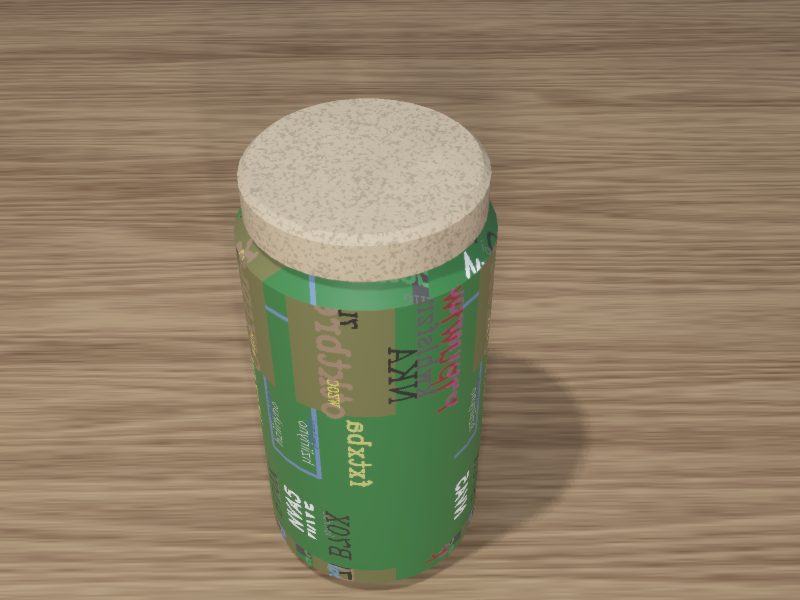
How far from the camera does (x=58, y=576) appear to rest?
0.33 m

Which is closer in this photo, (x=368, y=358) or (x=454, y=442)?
(x=368, y=358)

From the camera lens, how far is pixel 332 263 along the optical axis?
0.773 ft

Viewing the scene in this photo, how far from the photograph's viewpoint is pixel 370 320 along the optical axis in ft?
0.80

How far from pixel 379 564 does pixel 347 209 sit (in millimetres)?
132

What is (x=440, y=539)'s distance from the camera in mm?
320

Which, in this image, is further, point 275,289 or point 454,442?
point 454,442

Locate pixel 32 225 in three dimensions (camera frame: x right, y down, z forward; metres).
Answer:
(-0.178, -0.036, 0.475)

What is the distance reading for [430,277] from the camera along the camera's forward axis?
9.64 inches

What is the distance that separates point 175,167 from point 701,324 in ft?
0.90

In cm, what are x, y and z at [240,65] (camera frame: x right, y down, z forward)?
(-9.6, -14.1, 59.2)

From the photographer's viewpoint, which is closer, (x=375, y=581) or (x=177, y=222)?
(x=375, y=581)

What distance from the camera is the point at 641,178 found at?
0.50m

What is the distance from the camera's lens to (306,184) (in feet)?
0.81

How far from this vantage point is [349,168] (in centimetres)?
25.2

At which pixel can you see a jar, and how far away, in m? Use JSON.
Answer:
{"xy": [368, 329], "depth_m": 0.245}

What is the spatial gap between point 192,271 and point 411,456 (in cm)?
20.2

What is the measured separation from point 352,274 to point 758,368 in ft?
0.76
